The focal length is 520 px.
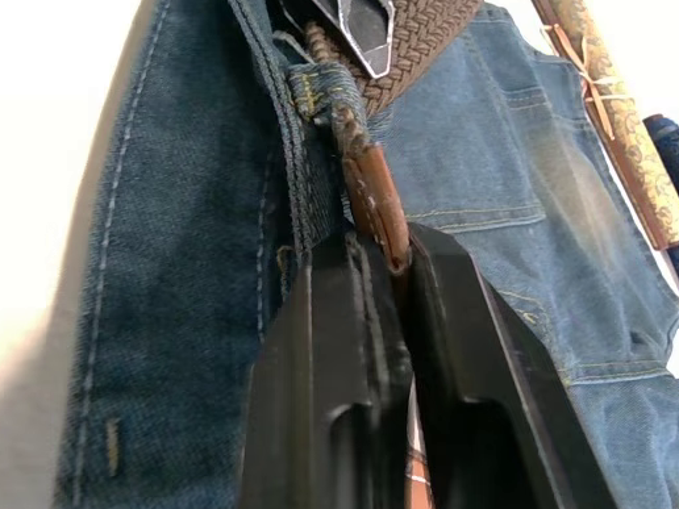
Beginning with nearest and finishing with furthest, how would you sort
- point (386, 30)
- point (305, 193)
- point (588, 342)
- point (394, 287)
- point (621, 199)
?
point (394, 287) → point (305, 193) → point (386, 30) → point (588, 342) → point (621, 199)

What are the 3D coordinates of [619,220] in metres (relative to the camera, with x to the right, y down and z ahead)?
(0.236, -0.029, 0.434)

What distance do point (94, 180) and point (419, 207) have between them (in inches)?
4.93

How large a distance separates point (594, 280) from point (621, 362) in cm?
5.0

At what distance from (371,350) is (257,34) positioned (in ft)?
0.299

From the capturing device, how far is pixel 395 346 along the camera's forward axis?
6.6 centimetres

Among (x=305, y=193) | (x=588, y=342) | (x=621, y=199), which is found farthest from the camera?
(x=621, y=199)

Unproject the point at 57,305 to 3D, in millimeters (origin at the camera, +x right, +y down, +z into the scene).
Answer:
(-53, 10, 97)

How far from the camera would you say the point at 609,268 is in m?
0.353

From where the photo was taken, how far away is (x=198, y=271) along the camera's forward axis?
11.1 cm

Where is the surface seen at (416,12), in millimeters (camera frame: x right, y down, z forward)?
(24, -76, 159)

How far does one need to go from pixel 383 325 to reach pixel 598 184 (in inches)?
16.94

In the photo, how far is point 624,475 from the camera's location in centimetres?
23.6

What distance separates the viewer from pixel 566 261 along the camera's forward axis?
0.296 metres

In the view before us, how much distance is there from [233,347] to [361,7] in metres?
0.092

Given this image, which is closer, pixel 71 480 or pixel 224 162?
pixel 71 480

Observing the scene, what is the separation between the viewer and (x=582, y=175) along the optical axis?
419 millimetres

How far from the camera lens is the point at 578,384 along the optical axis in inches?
9.30

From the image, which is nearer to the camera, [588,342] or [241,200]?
[241,200]

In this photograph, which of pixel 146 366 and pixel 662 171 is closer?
pixel 146 366

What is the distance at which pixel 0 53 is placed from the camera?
0.106 metres

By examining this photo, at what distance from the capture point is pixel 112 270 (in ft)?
0.334

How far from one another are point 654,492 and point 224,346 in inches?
9.77
